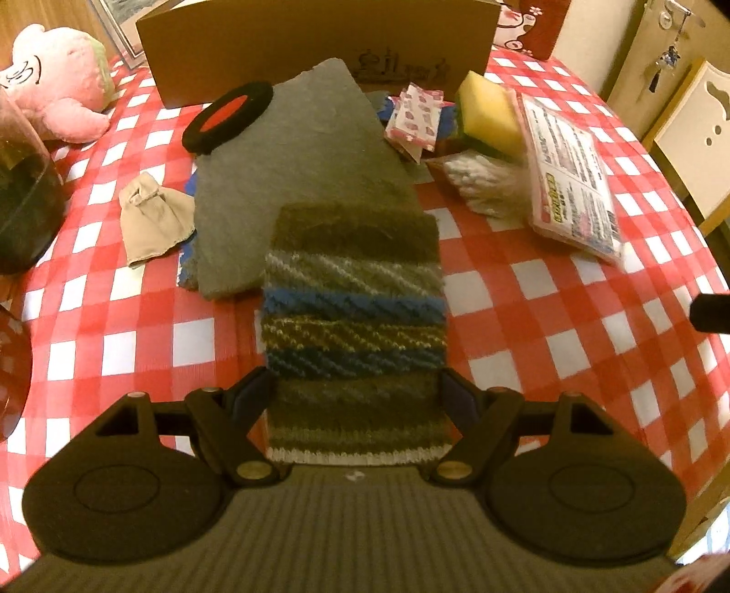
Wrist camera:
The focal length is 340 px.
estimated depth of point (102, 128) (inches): 11.1
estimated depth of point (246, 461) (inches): 2.5
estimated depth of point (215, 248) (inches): 7.2
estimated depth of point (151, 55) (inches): 9.4
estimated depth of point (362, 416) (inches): 5.9
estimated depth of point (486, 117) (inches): 8.3
